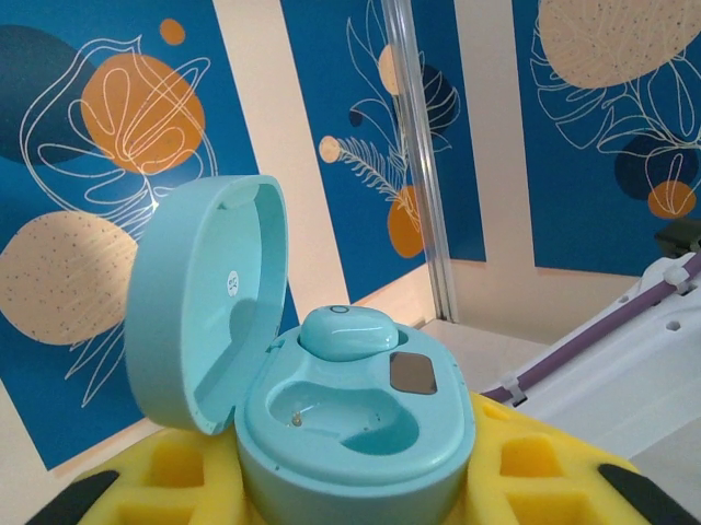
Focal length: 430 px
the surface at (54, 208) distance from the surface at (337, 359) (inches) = 23.3
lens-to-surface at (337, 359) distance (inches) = 3.3
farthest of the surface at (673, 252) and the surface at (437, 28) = surface at (437, 28)
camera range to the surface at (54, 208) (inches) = 21.2
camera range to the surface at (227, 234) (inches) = 3.2
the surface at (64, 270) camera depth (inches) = 21.7
